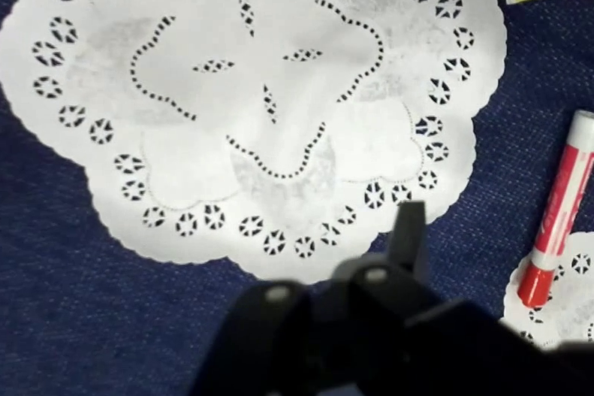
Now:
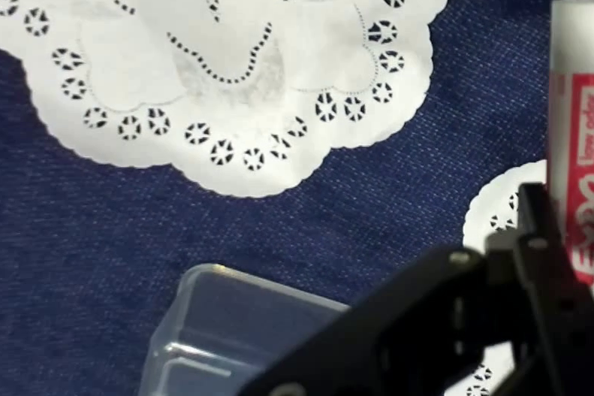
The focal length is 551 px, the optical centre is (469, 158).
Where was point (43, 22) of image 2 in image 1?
[107, 131]
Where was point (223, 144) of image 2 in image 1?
[275, 235]
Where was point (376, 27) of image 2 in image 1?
[423, 122]
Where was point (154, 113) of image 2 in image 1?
[210, 209]
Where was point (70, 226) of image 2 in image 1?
[122, 320]
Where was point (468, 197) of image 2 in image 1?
[508, 271]
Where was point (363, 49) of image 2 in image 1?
[410, 141]
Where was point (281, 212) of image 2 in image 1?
hidden
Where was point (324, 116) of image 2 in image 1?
[372, 203]
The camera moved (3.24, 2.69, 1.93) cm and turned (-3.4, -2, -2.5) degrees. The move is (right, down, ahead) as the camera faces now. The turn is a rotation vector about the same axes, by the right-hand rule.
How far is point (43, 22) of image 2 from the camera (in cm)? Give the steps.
Same point in image 1: (107, 131)
Lens distortion: small
Without the rotation = (107, 131) rotated by (3.4, 2, 2.5) degrees = (134, 84)
Disparity in x = 134 - 43 = 91 px
Pixels from centre = 134 - 469 = -335 px
Depth = (focal length * move right - pixels from centre * move ahead) / disparity = (551 * 3.24 - (-335) * 1.93) / 91 = (1785.24 - (-646.55)) / 91 = 2431.79 / 91 = 26.7 cm
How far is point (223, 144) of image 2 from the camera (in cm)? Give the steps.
Same point in image 1: (275, 235)
Lens distortion: small
Without the rotation = (275, 235) rotated by (3.4, 2, 2.5) degrees = (295, 193)
Disparity in x = 295 - 223 = 72 px
Pixels from centre = 295 - 469 = -174 px
Depth = (focal length * move right - pixels from centre * move ahead) / disparity = (551 * 3.24 - (-174) * 1.93) / 72 = (1785.24 - (-335.82)) / 72 = 2121.06 / 72 = 29.5 cm
